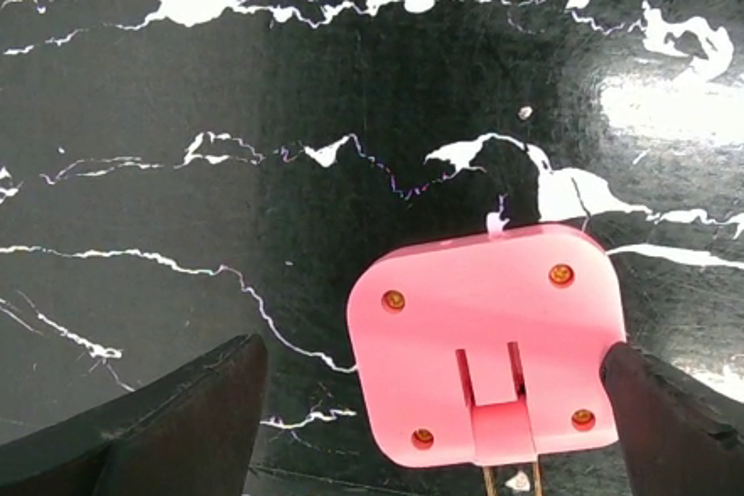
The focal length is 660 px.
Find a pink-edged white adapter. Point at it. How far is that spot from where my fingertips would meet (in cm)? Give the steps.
Where the fingertips would meet: pixel (437, 363), depth ≈ 14.9 cm
Pink-edged white adapter: pixel (483, 334), depth ≈ 15.6 cm
Ahead = object depth - fingertip depth = 15.6 - 14.9 = 0.7 cm
Right of the fingertips ≈ 1.1 cm
Down from the fingertips ≈ -0.6 cm
Distance = √(ahead² + right² + down²) = √(0.7² + 1.1² + (-0.6)²) = 1.4 cm
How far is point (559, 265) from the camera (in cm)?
15.0
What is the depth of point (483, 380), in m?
0.158
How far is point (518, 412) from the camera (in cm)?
16.0
